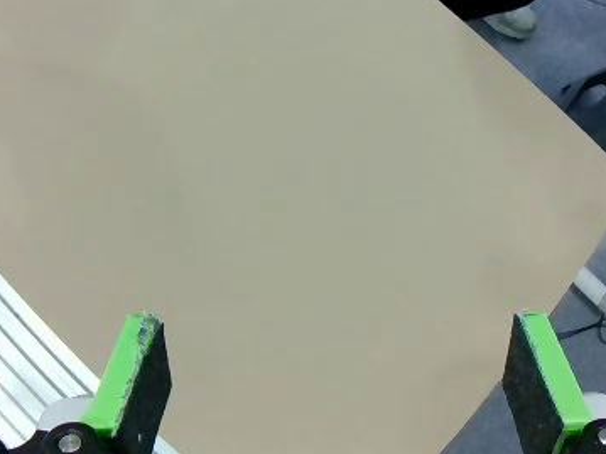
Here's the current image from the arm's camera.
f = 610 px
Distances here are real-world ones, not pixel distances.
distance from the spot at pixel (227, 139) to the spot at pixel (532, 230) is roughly 372 millimeters
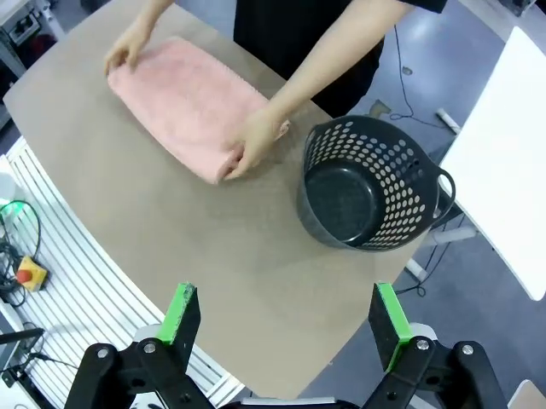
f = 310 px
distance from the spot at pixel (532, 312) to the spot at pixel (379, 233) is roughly 2183 millimeters
